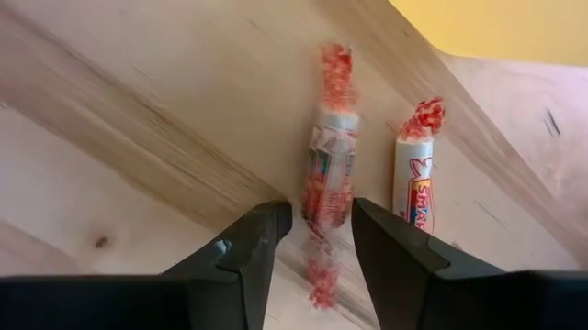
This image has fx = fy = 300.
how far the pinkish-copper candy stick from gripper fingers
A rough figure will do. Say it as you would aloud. nineteen millimetres
